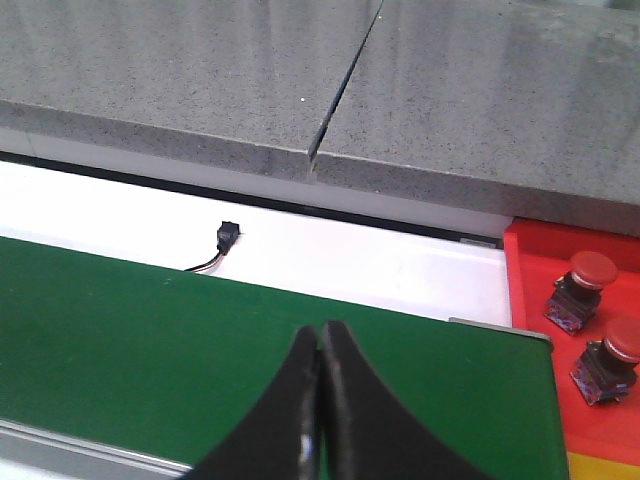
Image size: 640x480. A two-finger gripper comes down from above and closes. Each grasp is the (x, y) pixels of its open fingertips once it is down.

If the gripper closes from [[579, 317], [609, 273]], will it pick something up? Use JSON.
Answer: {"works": true}

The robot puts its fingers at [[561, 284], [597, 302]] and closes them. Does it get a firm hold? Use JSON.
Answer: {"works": false, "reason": "too_narrow"}

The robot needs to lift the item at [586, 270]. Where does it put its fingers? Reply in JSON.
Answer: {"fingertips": [[539, 268], [627, 308]]}

